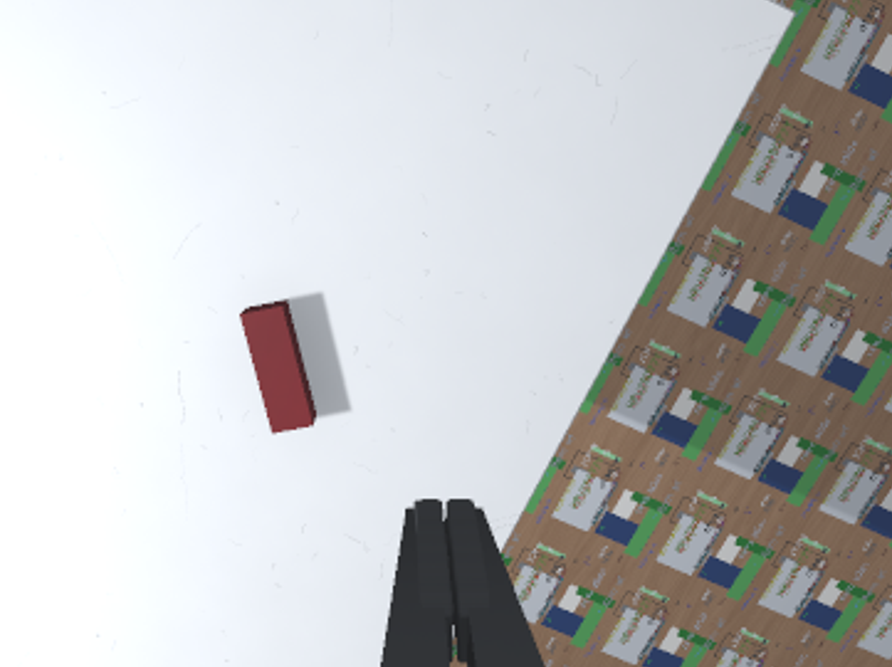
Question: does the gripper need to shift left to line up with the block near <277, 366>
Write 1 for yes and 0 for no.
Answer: 1

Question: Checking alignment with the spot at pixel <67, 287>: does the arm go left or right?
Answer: left

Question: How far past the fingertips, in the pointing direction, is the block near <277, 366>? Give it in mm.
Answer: 249 mm

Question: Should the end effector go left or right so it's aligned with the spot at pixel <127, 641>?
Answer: left

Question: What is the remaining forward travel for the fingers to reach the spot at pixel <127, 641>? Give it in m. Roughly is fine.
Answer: 0.27 m

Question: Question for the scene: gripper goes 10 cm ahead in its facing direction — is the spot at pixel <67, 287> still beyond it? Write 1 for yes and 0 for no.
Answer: 1

